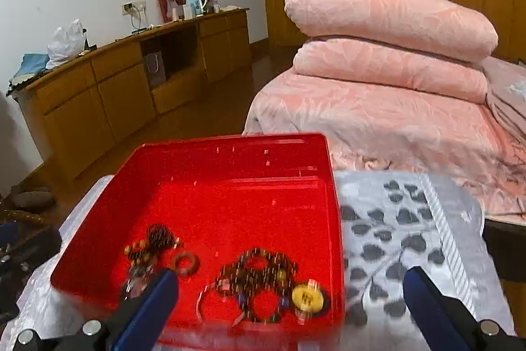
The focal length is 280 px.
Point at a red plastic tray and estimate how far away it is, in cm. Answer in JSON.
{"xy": [229, 197], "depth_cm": 33.6}
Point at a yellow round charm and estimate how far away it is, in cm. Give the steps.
Position in the image: (309, 298)
Opposite edges: (294, 305), (323, 291)
Apparent size = √((323 − 294)² + (305 − 291)²) = 32 px
Real size ≈ 2.6 cm
Depth = focal length × real size ÷ apparent size = 280 × 2.6 ÷ 32 = 22.8 cm
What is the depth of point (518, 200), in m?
0.541
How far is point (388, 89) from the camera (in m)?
0.730
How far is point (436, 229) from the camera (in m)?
0.271
